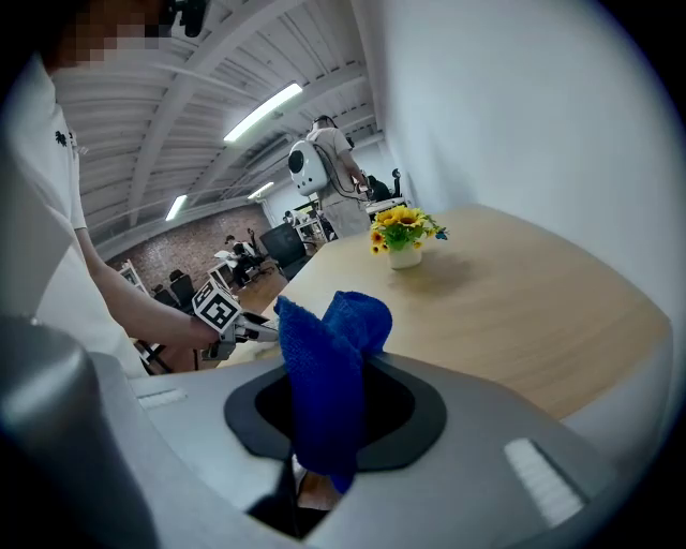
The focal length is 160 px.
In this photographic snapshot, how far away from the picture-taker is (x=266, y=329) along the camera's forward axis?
1.079ft

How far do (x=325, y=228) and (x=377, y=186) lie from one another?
1746 millimetres

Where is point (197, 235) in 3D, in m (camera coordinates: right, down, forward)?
(-4.094, -1.001, 3.628)

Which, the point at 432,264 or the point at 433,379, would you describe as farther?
the point at 432,264

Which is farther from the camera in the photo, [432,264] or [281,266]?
[281,266]

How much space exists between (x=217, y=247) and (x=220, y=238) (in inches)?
11.92

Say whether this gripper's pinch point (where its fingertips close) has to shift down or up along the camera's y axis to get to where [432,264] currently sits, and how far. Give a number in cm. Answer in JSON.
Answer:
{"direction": "up", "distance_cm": 7.0}

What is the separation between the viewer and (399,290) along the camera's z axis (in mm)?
363

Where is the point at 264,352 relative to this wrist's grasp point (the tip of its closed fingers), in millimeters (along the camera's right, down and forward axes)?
(-174, 135, 223)

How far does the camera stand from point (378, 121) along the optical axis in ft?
9.356

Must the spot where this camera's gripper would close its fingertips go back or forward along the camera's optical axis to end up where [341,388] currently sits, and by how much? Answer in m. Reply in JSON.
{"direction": "back", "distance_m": 0.031}

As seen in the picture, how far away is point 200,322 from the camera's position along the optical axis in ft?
0.775

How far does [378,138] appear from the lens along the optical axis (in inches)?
140.20

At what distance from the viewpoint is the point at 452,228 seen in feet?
1.786

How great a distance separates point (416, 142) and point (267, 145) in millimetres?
3233

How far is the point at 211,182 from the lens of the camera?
269.3 cm

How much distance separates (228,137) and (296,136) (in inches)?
85.32

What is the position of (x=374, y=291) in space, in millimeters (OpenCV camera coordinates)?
(79, 50, 394)

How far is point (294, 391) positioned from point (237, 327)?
288 mm

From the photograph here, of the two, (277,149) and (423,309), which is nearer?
(423,309)

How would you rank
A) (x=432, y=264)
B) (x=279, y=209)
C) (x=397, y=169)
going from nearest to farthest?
(x=432, y=264) < (x=397, y=169) < (x=279, y=209)

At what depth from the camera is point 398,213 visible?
38.9 cm

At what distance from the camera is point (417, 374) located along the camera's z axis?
68 millimetres

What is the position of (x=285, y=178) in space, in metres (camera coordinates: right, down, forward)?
(-1.740, -2.817, 4.412)

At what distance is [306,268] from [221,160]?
348.1 cm

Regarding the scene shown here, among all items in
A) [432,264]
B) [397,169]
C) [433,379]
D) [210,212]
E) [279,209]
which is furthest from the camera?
[279,209]

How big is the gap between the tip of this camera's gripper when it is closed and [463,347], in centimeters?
20.0
